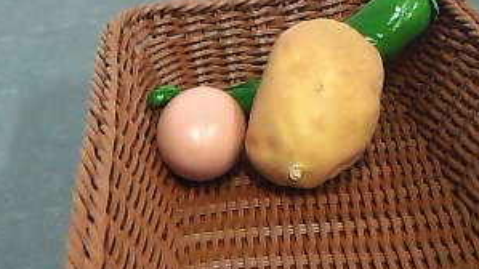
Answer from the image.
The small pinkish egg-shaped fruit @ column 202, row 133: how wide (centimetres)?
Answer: My estimate is 4.1 cm.
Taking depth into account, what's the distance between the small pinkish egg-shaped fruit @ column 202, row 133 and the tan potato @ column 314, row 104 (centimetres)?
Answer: Straight line: 5.4 cm.
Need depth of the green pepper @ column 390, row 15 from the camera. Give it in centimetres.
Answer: I'd estimate 38.6 cm.
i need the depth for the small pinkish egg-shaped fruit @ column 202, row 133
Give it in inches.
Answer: It's about 13.2 in away.
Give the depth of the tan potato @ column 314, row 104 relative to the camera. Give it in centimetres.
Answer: Somewhere near 31.0 cm.
